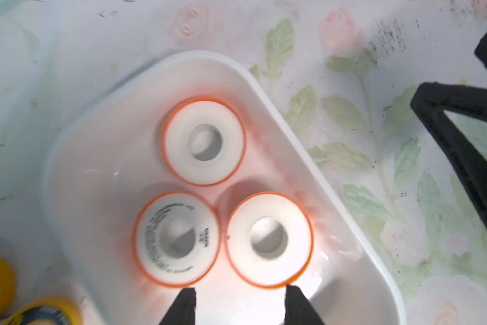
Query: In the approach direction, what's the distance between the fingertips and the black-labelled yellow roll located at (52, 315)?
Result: 4.9 centimetres
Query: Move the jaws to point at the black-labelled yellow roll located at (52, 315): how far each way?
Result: left 14.8 centimetres, down 9.8 centimetres
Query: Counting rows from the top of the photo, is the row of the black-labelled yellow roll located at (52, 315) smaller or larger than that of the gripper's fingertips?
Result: larger
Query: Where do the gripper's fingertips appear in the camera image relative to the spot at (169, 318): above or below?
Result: above
